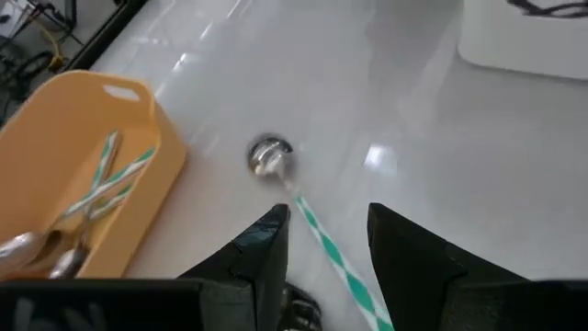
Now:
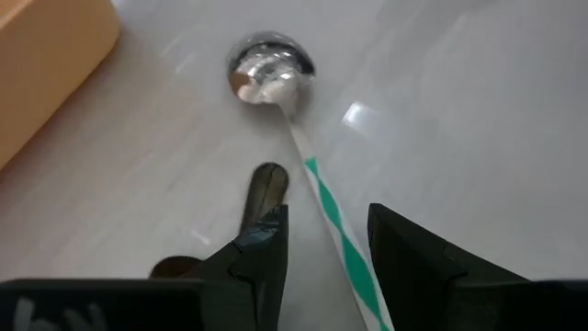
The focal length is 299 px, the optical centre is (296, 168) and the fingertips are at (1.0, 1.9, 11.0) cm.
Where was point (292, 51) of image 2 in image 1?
[280, 141]
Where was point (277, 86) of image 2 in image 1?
[275, 162]
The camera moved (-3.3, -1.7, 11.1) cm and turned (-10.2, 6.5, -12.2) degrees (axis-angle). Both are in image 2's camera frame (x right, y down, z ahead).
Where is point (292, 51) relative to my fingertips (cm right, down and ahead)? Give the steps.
Match in image 1: (280, 141)
Lens distortion: small
With the camera's turn undone = (280, 141) rotated by (10.2, -6.5, 12.2) degrees = (257, 79)
Parallax in x = 257 - 292 = -35 px
Pixels from centre = 257 - 296 = -39 px
Depth = (focal length * move right - pixels from centre * move ahead) / parallax = (299 * (-3.3) - (-39) * 11.1) / (-35) = (-986.7 - (-432.9)) / (-35) = -553.8 / (-35) = 15.8 cm
Right of the camera = (x - centre x) * depth / focal length = (292 - 296) * 15.8 / 299 = -0.2 cm
Down from the camera = (y - centre y) * depth / focal length = (51 - 168) * 15.8 / 299 = -6.2 cm
From the fingertips = (right, down, depth) - fingertips = (-0.2, -6.2, 15.8) - (1.0, 1.9, 11.0) = (-1.2, -8.1, 4.8) cm
Between the fingers? no
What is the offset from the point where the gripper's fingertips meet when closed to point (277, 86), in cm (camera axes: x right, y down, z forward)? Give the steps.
Match in image 1: (275, 162)
Lens distortion: small
With the camera's turn undone = (275, 162) rotated by (10.2, -6.5, 12.2) degrees = (247, 100)
Parallax in x = 247 - 277 = -30 px
Pixels from centre = 247 - 296 = -49 px
Depth = (focal length * move right - pixels from centre * move ahead) / parallax = (299 * (-3.3) - (-49) * 11.1) / (-30) = (-986.7 - (-543.9)) / (-30) = -442.8 / (-30) = 14.8 cm
Right of the camera = (x - centre x) * depth / focal length = (277 - 296) * 14.8 / 299 = -0.9 cm
Down from the camera = (y - centre y) * depth / focal length = (86 - 168) * 14.8 / 299 = -4.1 cm
From the fingertips = (right, down, depth) - fingertips = (-0.9, -4.1, 14.8) - (1.0, 1.9, 11.0) = (-1.9, -6.0, 3.8) cm
Between the fingers? no
